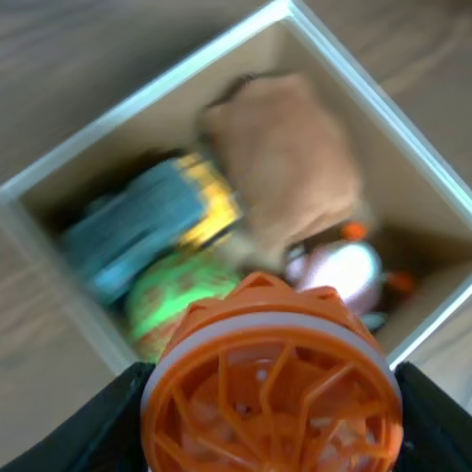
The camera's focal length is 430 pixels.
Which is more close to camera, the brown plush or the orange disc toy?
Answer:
orange disc toy
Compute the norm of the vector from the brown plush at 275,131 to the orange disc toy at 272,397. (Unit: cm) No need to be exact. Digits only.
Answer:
18
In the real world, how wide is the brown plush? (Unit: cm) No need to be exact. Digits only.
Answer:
7
